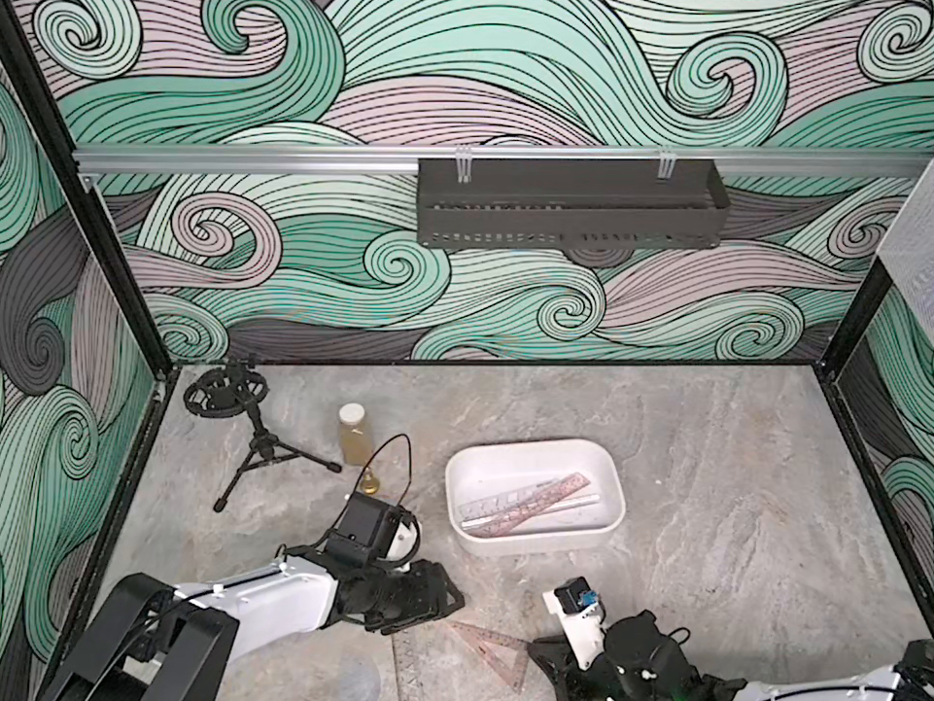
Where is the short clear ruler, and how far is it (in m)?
(491, 501), 1.054 m
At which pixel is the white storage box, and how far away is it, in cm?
(502, 494), 105.8 cm
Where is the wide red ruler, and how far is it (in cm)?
(501, 522), 101.7 cm
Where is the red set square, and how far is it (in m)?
(508, 655), 0.900 m
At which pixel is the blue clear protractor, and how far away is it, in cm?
(358, 683), 88.3 cm
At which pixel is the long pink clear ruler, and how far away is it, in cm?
(406, 654), 90.1 cm
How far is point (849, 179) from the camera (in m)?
1.016
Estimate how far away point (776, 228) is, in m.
1.078
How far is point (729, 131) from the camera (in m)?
0.962
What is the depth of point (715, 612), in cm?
94.5
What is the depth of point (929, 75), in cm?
90.1
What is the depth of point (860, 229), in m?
1.077
